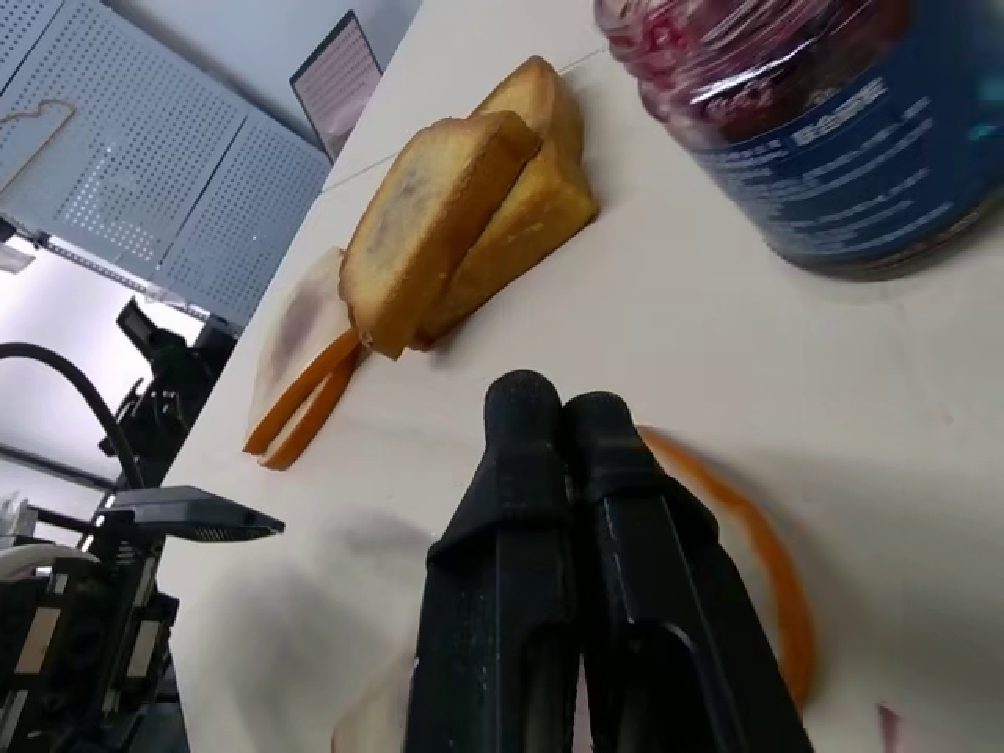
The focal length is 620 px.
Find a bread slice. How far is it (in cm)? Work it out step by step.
Location: (444, 187)
Endpoints: (353, 324), (494, 113)
Span in pixels = √((494 - 353)² + (324 - 113)²) = 254 px
True span ≈ 11.0 cm
Depth = focal length × true span / span in pixels = 620 × 11.0 / 254 = 26.9 cm
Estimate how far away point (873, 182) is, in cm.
11.6
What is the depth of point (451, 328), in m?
0.285
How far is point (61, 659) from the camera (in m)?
0.196
